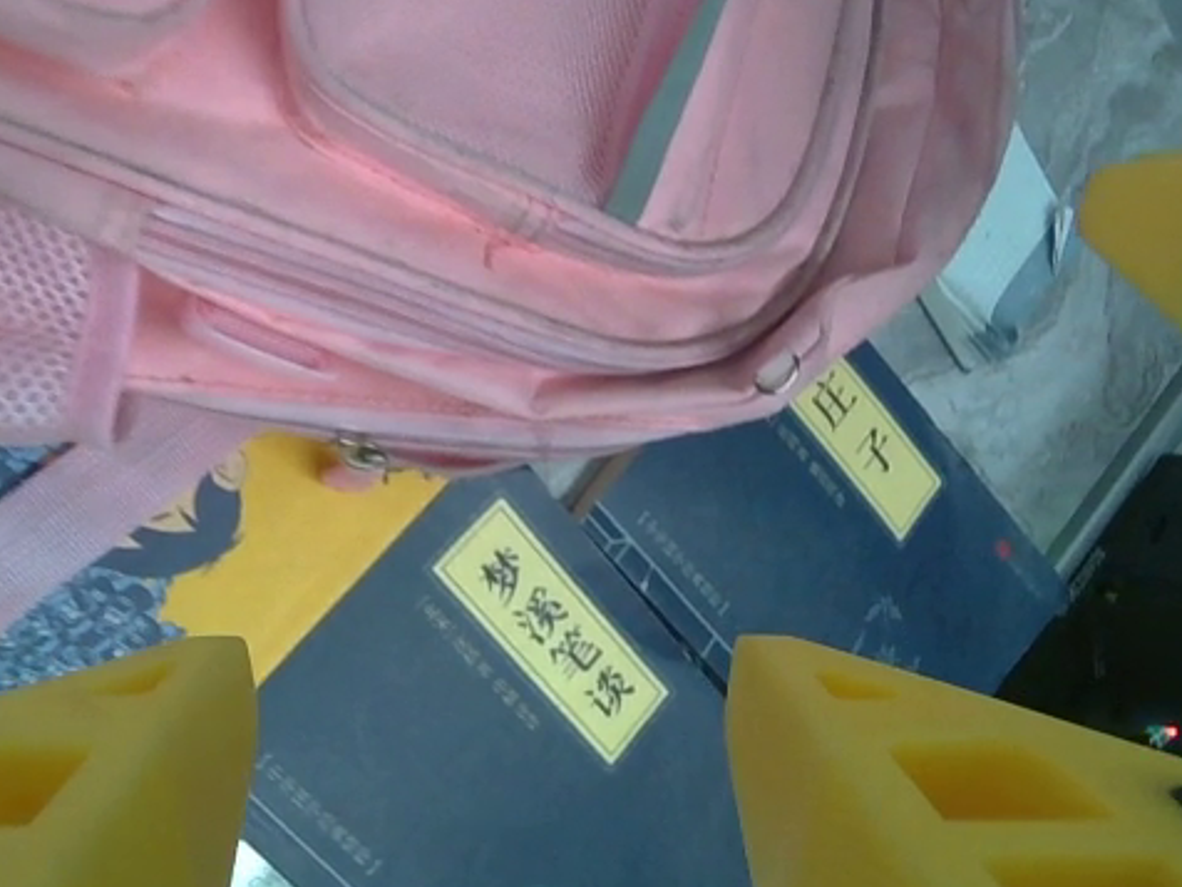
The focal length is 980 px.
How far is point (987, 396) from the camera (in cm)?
41.7
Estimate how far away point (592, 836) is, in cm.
30.5
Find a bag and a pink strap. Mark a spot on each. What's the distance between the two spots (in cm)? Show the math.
Bag: at (418, 26), depth ≈ 21.9 cm
Pink strap: at (45, 532), depth ≈ 23.4 cm
Offset in the image plane ≈ 14.9 cm
Depth offset = 23.4 − 21.9 = 1.5 cm
Distance = √(offset in the image plane² + depth offset²) = √(14.9² + 1.5²) = 15.0 cm
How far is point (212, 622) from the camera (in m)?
0.254
